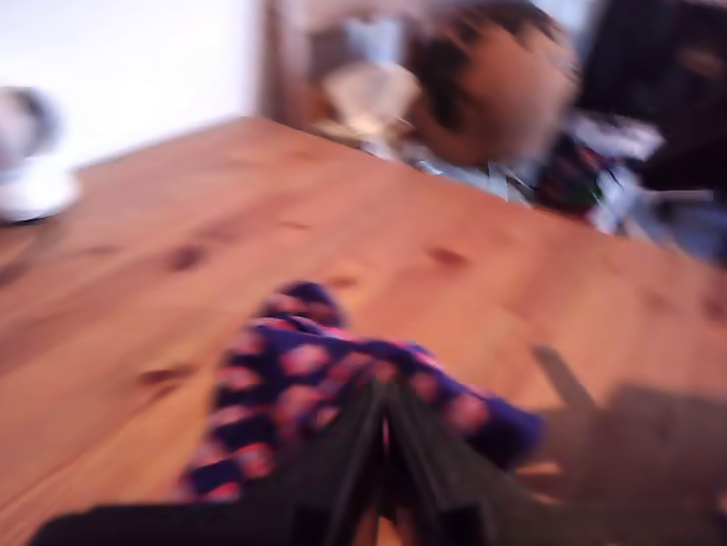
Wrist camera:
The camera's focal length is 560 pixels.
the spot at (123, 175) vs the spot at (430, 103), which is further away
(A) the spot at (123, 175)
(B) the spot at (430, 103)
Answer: (B)
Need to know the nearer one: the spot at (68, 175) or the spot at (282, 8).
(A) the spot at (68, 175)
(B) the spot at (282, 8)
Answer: (A)
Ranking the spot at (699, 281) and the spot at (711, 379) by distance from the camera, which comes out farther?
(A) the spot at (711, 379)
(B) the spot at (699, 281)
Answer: (B)
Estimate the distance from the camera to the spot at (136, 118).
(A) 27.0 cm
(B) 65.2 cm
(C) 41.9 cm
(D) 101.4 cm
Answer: (B)
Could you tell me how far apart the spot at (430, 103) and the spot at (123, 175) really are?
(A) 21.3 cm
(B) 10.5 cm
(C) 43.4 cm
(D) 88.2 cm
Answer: (C)
